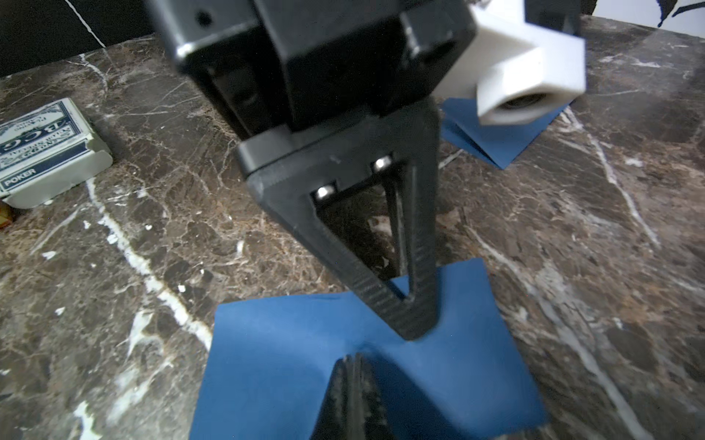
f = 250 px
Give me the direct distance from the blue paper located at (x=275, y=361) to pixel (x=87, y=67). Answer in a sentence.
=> The distance separating the blue paper located at (x=275, y=361) and pixel (x=87, y=67) is roughly 0.454 metres.
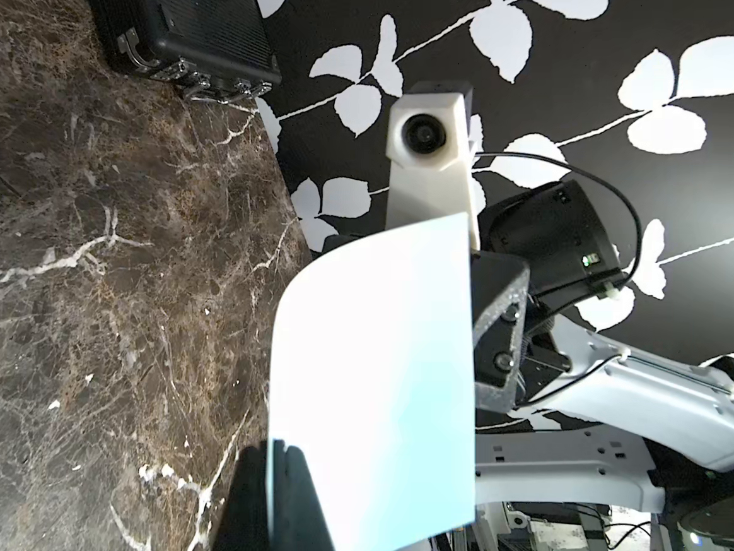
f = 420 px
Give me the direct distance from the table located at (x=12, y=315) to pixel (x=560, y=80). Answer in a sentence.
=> The distance separating the table located at (x=12, y=315) and pixel (x=560, y=80) is roughly 0.712 metres.
